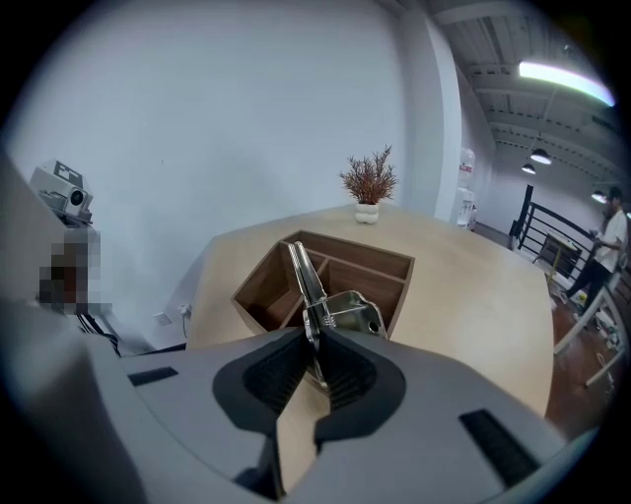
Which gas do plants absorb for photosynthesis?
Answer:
Carbon dioxide
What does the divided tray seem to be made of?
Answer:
It seems to be made of brown wood.
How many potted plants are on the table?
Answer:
There is one potted plant on the table.
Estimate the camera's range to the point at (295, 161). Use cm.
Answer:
65.3cm.
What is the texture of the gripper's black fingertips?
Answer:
The black fingertips have a ridged texture.
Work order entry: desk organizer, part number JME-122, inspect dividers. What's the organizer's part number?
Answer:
The organizer's part number is JME-122.
